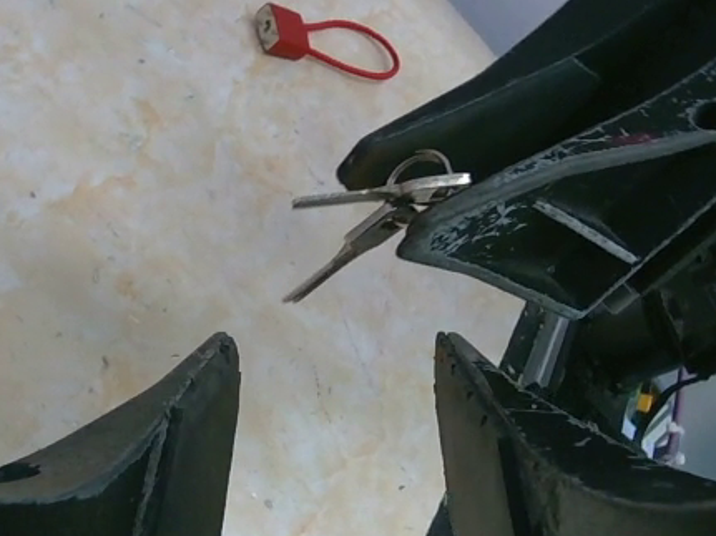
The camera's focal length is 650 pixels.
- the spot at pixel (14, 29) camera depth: 13.2 inches.
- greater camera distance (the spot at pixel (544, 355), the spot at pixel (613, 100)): The spot at pixel (544, 355).
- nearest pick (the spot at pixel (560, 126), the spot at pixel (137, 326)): The spot at pixel (560, 126).
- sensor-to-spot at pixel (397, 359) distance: 15.9 inches.
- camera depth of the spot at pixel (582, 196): 6.6 inches.
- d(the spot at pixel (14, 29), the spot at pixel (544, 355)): 16.2 inches.
